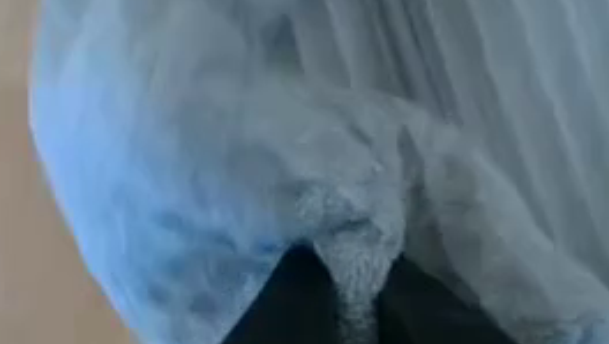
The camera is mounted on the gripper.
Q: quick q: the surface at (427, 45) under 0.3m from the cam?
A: Yes.
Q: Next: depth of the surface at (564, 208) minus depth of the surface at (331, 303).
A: Roughly 0.033m.
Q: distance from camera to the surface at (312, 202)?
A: Roughly 0.101m.
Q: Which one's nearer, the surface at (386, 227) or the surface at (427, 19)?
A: The surface at (386, 227).
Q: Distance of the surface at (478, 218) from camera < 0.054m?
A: No.
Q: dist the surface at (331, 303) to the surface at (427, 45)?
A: Roughly 0.059m.
